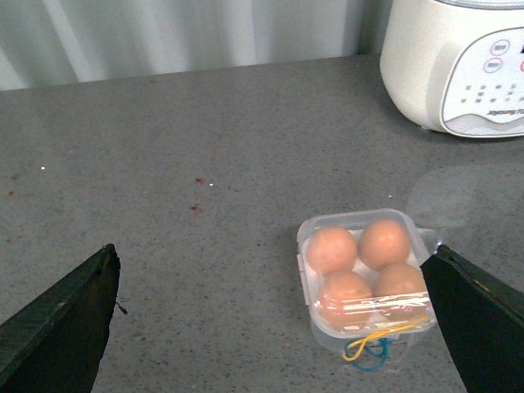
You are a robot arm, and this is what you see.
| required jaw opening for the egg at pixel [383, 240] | 4 cm |
